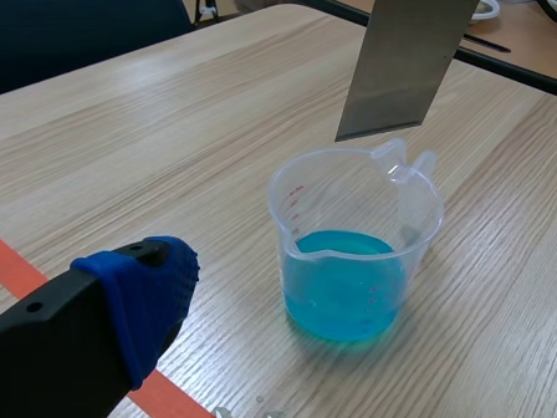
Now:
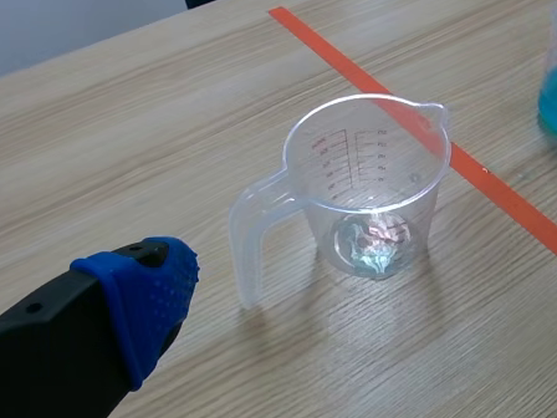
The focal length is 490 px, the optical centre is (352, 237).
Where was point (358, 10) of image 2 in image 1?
[37, 166]
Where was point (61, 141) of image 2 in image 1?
out of view
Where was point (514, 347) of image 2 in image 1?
out of view
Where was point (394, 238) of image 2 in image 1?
out of view
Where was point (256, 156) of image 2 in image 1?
out of view
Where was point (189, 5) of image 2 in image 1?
out of view
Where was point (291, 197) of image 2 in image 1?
out of view
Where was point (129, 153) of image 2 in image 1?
out of view
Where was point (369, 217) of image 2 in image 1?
out of view
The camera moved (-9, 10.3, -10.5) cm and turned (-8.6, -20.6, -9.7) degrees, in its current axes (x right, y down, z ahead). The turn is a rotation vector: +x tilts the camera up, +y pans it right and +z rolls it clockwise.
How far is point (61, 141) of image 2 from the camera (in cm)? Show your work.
Same point in image 1: out of view, so can't triangulate
Depth ≈ 42.4 cm
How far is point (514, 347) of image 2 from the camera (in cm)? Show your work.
Same point in image 1: out of view, so can't triangulate
Depth ≈ 29.0 cm
